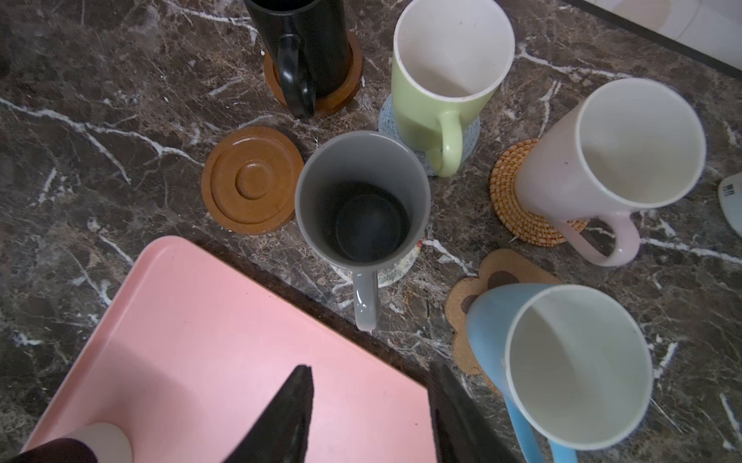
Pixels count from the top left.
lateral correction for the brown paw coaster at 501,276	Right
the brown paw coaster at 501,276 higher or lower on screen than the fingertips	Higher
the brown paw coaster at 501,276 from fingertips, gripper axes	Right 12.9 cm, then down 6.5 cm, then forward 15.0 cm
